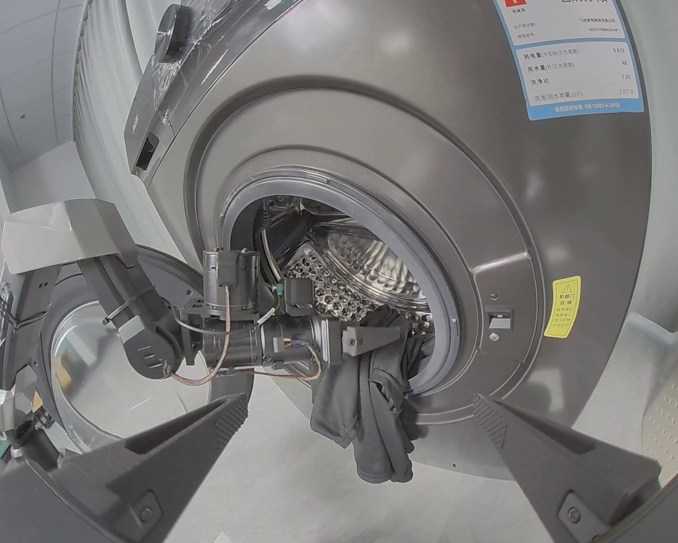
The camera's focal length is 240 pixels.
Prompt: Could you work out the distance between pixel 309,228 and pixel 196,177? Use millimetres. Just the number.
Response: 375

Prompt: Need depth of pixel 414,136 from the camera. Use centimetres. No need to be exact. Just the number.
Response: 13

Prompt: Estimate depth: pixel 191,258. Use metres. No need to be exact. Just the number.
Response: 0.39

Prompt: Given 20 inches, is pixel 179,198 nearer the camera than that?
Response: yes

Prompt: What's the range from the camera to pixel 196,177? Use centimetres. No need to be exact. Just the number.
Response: 27

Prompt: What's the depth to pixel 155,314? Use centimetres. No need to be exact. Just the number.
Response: 20

